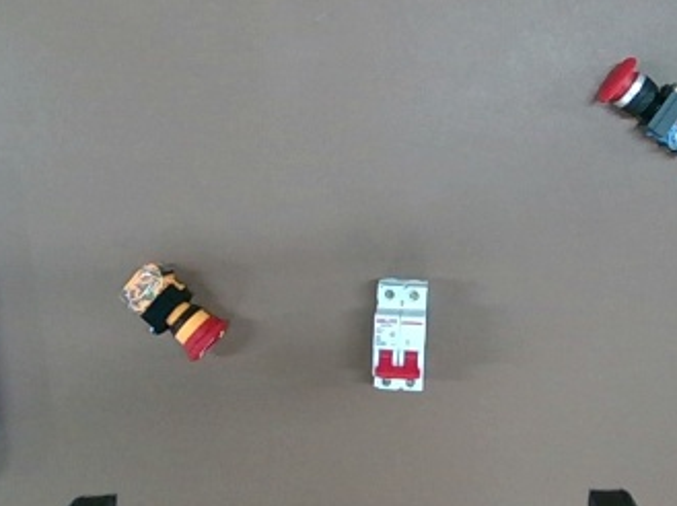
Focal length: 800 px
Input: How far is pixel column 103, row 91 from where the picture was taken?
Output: 24.3 inches.
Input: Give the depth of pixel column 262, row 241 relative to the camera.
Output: 24.3 inches.
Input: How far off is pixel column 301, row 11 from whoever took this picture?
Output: 23.2 inches.
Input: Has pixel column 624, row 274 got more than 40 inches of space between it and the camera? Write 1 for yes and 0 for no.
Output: 0
